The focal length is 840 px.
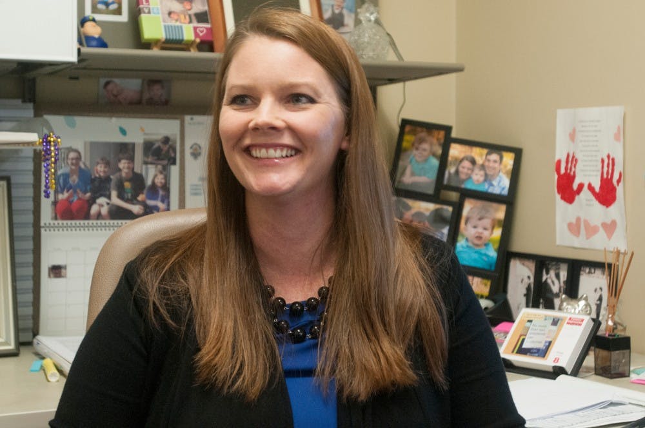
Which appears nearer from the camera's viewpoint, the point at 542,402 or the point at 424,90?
the point at 542,402

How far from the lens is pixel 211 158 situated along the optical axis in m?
1.33

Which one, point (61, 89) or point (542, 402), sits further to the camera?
point (61, 89)

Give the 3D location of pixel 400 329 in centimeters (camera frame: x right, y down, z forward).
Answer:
(12, 18, 129)

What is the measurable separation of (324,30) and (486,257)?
119 centimetres

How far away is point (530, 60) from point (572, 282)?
607 mm

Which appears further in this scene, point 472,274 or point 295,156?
point 472,274

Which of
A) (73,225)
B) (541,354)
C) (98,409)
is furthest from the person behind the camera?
(73,225)

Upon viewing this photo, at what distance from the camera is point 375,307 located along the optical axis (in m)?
1.28

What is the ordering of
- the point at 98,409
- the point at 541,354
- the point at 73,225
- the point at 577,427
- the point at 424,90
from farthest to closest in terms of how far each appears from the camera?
1. the point at 424,90
2. the point at 73,225
3. the point at 541,354
4. the point at 577,427
5. the point at 98,409

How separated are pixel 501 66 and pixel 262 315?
136 cm

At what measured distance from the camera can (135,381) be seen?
3.99 feet

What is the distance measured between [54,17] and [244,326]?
0.89 m

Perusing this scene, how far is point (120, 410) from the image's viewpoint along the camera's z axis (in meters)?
1.21

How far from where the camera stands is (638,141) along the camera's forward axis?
192 centimetres

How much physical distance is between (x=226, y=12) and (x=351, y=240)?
96 cm

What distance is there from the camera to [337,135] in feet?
4.20

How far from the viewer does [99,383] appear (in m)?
1.19

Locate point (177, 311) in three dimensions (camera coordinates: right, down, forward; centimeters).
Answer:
(-22, 15, 125)

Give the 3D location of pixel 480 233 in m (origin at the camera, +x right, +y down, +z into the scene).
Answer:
(0.44, 0.05, 2.32)

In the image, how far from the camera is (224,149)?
127 cm

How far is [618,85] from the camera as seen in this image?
1.96 m

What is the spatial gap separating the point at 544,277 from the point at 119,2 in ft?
4.25
